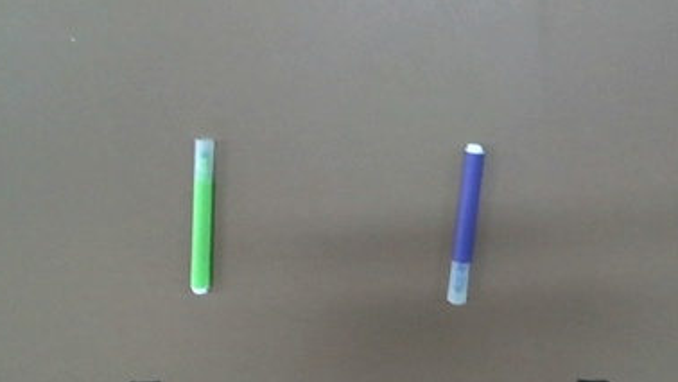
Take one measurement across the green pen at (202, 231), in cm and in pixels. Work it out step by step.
Actual size ~ 13.1 cm
Endpoints: (201, 293), (205, 139)
Size in pixels = sqrt((205 - 201)**2 + (293 - 139)**2) = 154 px
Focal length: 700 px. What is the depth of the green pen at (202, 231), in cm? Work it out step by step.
Distance from the camera = focal length * actual size / size in pixels = 700 * 13.1 / 154 = 59.5 cm
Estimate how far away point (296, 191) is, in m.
0.58
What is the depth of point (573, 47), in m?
0.55
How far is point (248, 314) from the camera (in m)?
0.59
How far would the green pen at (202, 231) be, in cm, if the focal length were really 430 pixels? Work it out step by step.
Distance from the camera = focal length * actual size / size in pixels = 430 * 13.1 / 154 = 36.6 cm
